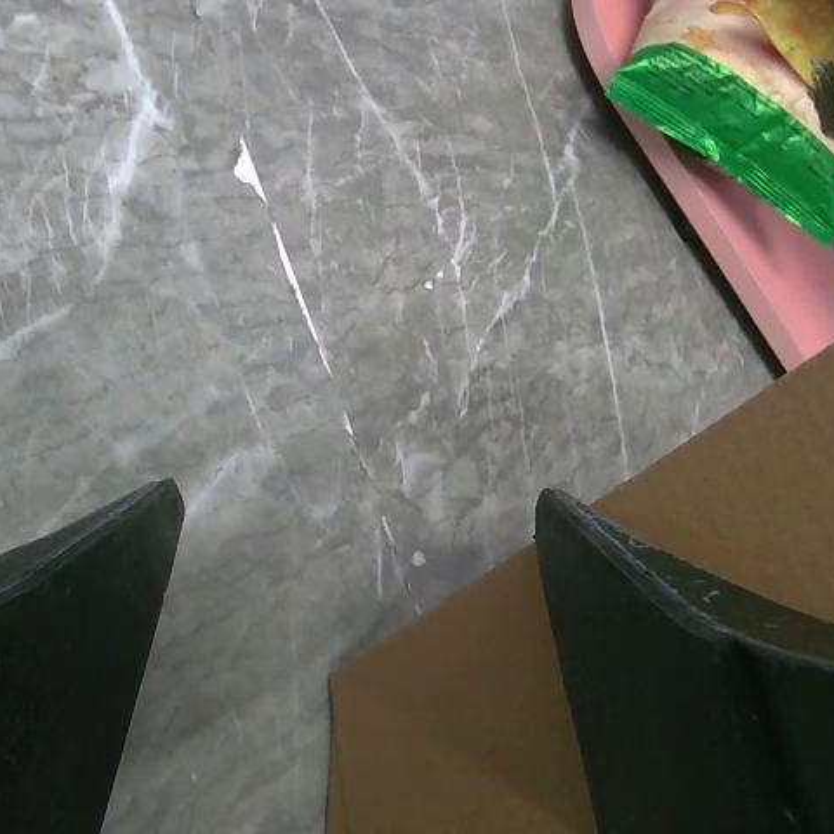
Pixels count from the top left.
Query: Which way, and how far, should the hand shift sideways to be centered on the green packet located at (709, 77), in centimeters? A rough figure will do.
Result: Around 19 centimeters to the right.
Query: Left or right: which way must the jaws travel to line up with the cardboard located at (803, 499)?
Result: It's right for the cardboard located at (803, 499).
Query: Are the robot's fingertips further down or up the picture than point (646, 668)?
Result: The robot's fingertips are further up in the picture.
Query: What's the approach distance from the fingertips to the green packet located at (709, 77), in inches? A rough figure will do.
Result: Approx. 13 inches.
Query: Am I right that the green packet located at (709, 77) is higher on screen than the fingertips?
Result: Yes.
